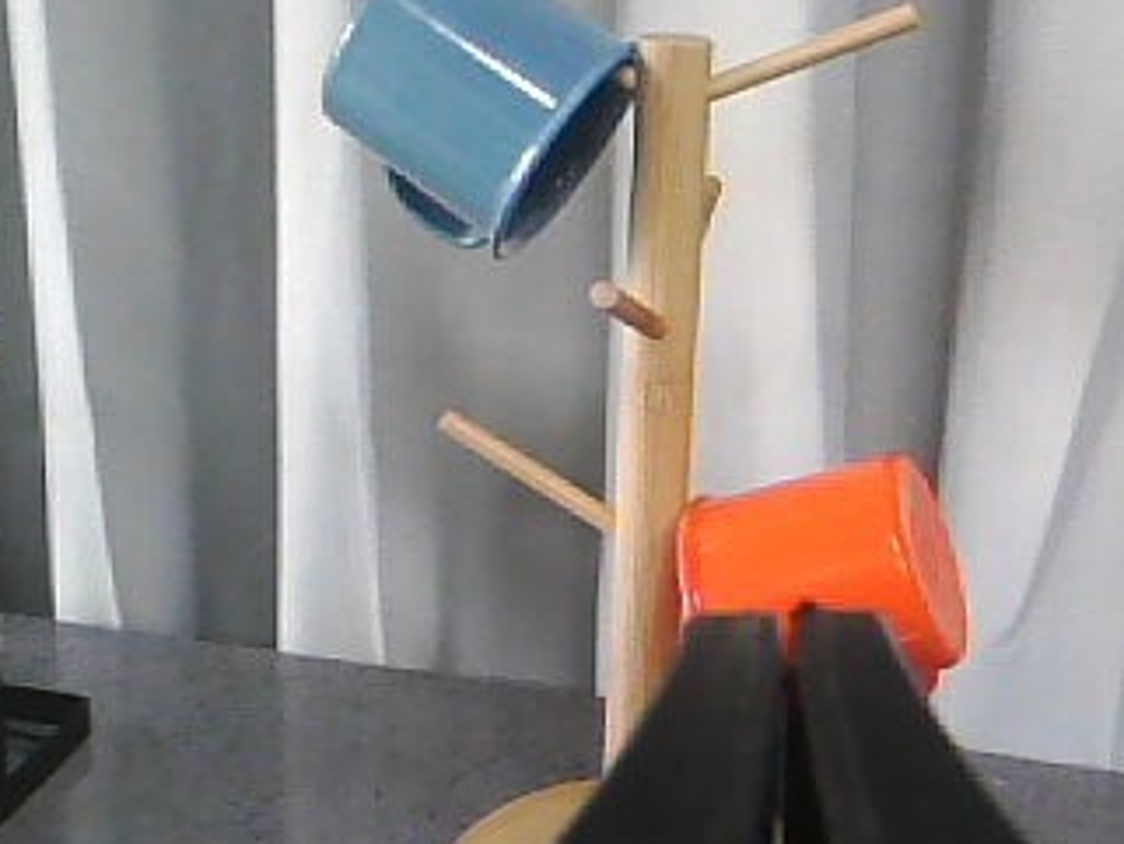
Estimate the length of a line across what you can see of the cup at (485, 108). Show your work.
True size: about 7.8 cm
Edge pixels: (352, 27), (585, 169)
Size in the image = sqrt((585 - 352)^2 + (169 - 27)^2) = 273 px
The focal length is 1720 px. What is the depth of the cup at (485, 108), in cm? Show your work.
Depth = focal length * true size / size in the image = 1720 * 7.8 / 273 = 49.1 cm
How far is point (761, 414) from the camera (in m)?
0.642
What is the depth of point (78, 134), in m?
0.678
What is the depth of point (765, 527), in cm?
51.0
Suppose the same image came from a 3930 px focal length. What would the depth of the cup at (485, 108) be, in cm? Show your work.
Depth = focal length * true size / size in the image = 3930 * 7.8 / 273 = 112.3 cm
